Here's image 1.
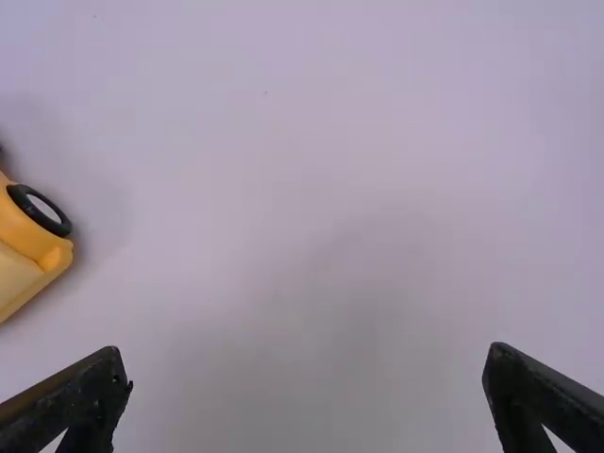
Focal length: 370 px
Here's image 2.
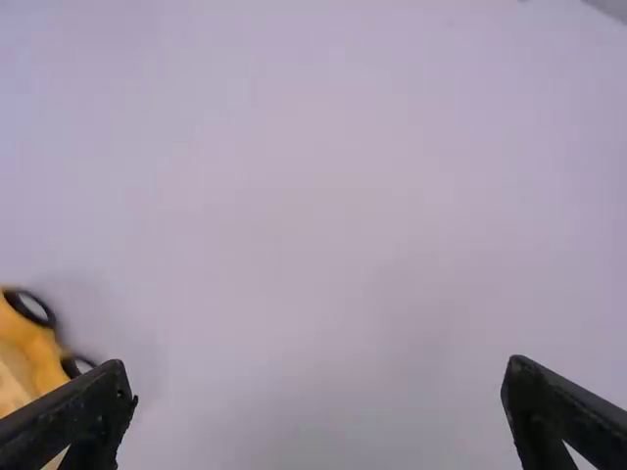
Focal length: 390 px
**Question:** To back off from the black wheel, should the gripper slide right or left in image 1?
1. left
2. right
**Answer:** 2

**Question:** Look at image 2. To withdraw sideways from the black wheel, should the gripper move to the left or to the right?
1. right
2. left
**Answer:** 1

